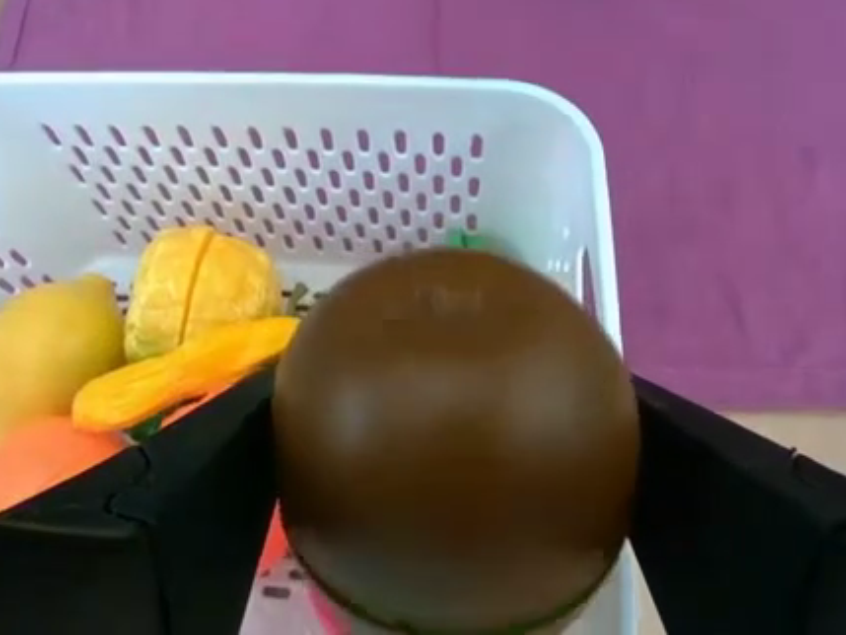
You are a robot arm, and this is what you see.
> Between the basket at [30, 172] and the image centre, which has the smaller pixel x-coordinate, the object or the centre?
the object
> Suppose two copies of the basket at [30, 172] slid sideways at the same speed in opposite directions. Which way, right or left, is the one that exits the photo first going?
left
